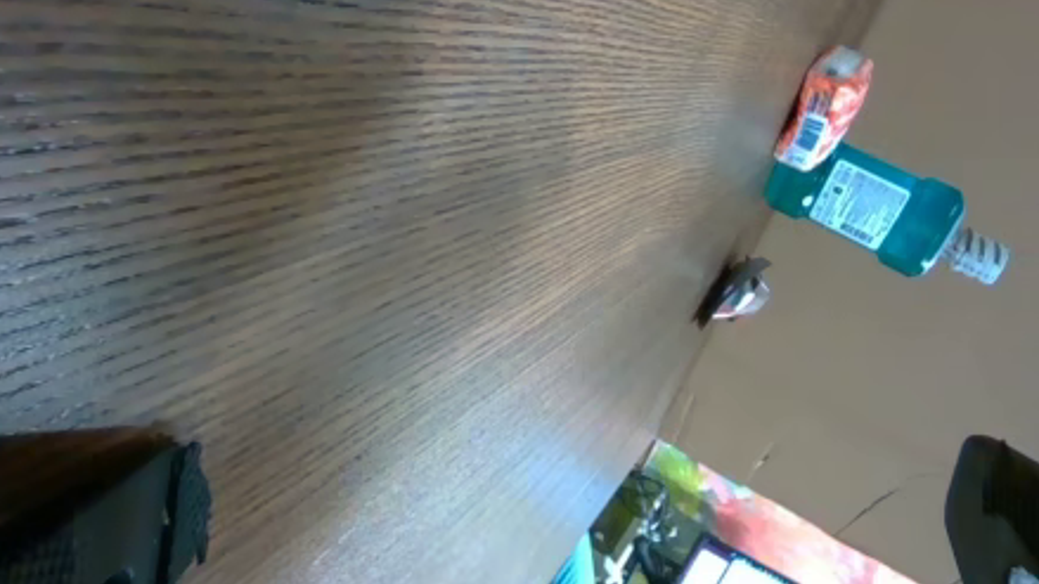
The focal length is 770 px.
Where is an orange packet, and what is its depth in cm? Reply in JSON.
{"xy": [829, 100], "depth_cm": 46.1}
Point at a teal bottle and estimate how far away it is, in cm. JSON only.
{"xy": [867, 206], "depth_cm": 54.7}
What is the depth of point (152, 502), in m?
0.089
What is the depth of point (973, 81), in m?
0.697
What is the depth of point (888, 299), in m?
0.755
